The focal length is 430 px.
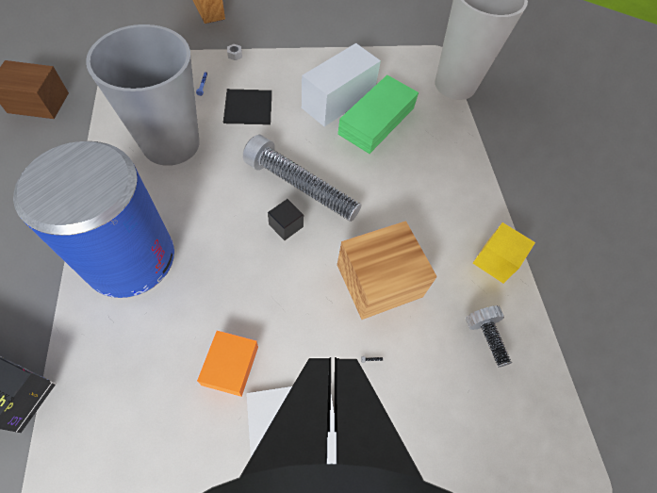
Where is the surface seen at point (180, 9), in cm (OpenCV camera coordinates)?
(-18.4, -29.3, 53.7)

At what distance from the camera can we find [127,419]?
12.28 inches

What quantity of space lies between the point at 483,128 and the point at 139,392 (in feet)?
1.374

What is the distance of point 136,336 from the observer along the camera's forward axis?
1.116 ft

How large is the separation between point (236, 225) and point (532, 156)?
1.040ft

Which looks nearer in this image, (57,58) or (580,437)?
(580,437)

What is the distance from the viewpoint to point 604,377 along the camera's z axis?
35.1cm

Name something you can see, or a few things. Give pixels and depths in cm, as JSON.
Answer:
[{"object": "bolt", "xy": [298, 177], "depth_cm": 39.8}, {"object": "cube", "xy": [286, 219], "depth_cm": 37.5}, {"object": "block", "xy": [228, 363], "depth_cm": 31.8}, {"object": "can", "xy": [96, 217], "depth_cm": 26.4}]

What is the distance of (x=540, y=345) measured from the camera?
359 millimetres

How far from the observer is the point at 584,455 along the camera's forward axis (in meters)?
0.321

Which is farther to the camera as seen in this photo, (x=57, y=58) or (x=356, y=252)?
(x=57, y=58)

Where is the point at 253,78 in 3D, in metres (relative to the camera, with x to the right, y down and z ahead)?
(-0.085, -0.189, 0.487)

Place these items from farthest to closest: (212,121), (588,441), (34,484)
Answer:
(212,121) → (588,441) → (34,484)

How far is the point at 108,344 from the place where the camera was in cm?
33.6

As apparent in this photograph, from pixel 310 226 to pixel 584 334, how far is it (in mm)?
253

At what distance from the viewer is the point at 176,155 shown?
41.0cm

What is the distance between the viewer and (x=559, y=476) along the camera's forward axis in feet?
1.027

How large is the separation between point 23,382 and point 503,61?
1.894 ft
